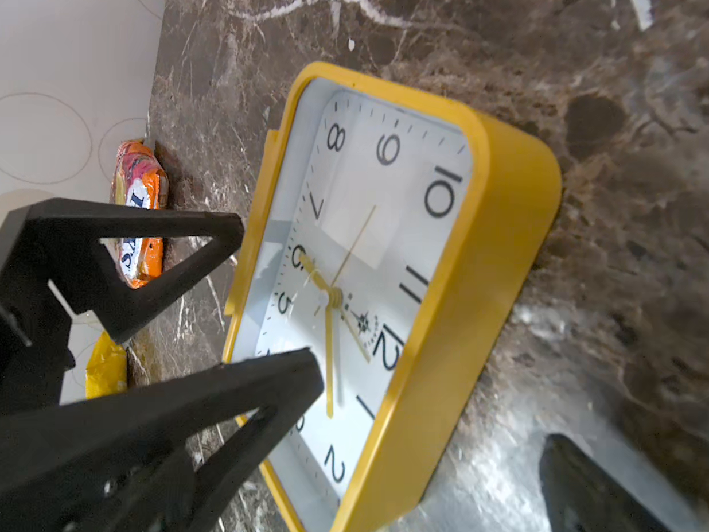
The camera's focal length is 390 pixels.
By how much does the camera's distance to point [78, 194] exceed its distance to point [62, 202] (inches)? Tell me briefly. About 13.9 inches further away.
Which is nearer to the camera, would you say: point [550, 310] or point [363, 197]? Tell me briefly. The nearer one is point [550, 310].
Need depth of point [453, 243] from the camera. Answer in inches. Tell me briefly. That's 3.6 inches.
distance from point [584, 77] to point [453, 243] (inches)? Tell me briefly. Somewhere around 2.5 inches.
Depth to point [293, 123], please. Answer in inches. Tell me briefly. It's about 5.9 inches away.
2 inches — is point [584, 77] closer than that to the camera? No.
